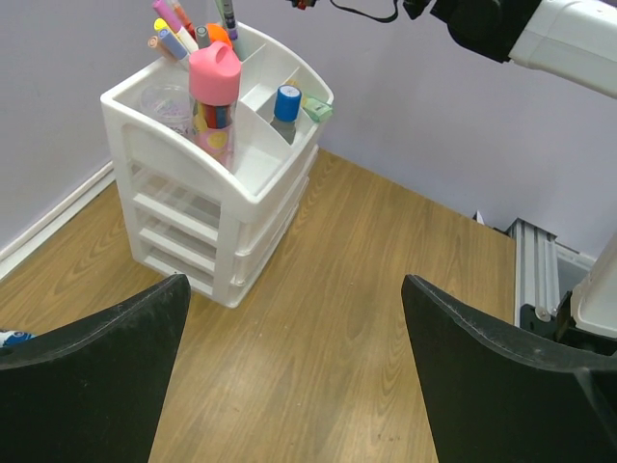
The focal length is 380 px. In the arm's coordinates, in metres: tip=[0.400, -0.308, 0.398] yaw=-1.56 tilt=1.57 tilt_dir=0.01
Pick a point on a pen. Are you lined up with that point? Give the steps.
Pen: at (191, 42)
Going straight down, the gripper lands at: (233, 455)
Offset right in the image ≈ -0.105 m
Offset up in the image ≈ 0.319 m
Image right, in the arm's axes = (cos(yaw), sin(yaw)) = (cos(-1.56), sin(-1.56)) = (0.011, -1.000)
Image up, in the arm's axes = (-sin(yaw), cos(yaw)) = (1.000, 0.011)
Move = offset right × image right + offset up × image up = -0.105 × (0.011, -1.000) + 0.319 × (1.000, 0.011) = (0.318, 0.109) m
Target = tip + move = (0.400, -0.308) + (0.318, 0.109) = (0.718, -0.199) m
Length of the move = √(0.318² + 0.109²) = 0.336 m
Lined up (within 0.02 m)? 0.336 ≥ 0.02, so no
